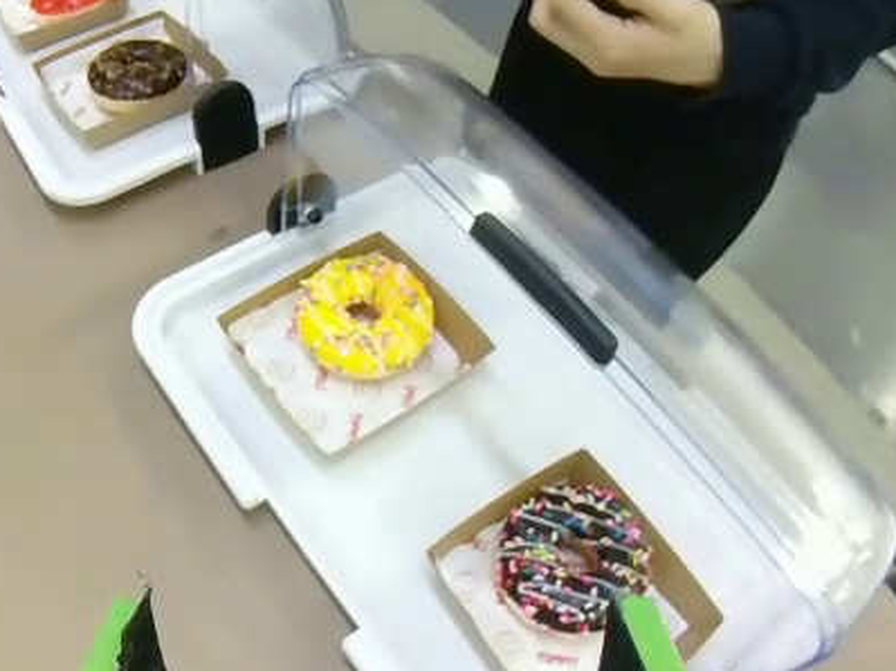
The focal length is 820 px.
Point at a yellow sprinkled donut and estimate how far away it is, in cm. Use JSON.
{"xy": [367, 310], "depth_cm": 56.4}
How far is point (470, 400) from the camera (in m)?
0.555
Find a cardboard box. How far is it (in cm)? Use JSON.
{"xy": [670, 580], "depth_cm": 47.7}
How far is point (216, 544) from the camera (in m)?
0.496
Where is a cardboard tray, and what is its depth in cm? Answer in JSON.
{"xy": [162, 108], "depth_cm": 66.6}
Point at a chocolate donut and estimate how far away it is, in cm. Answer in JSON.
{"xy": [131, 70], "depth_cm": 68.0}
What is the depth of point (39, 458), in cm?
51.6
